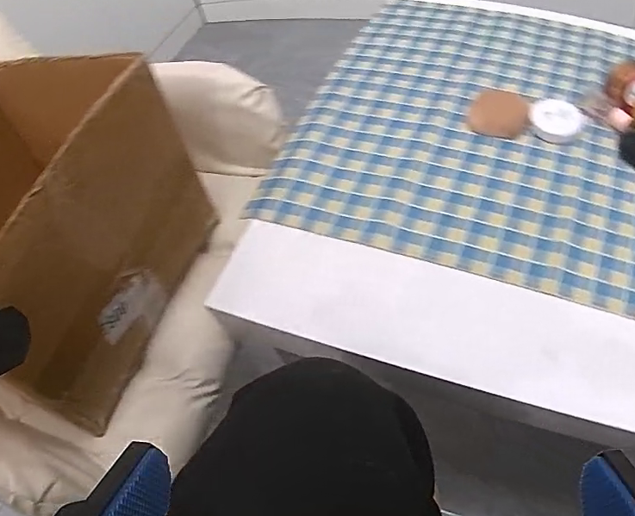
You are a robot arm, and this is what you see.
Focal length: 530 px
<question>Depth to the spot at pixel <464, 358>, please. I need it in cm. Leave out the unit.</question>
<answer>38.6</answer>
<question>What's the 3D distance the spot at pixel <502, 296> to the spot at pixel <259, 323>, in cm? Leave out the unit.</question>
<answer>20.2</answer>
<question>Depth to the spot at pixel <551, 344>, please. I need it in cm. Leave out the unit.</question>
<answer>37.5</answer>
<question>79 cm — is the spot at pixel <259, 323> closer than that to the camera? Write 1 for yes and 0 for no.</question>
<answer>1</answer>
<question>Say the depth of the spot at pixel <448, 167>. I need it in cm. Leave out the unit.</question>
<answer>49.4</answer>
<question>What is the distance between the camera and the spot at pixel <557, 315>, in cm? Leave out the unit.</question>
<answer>38.7</answer>
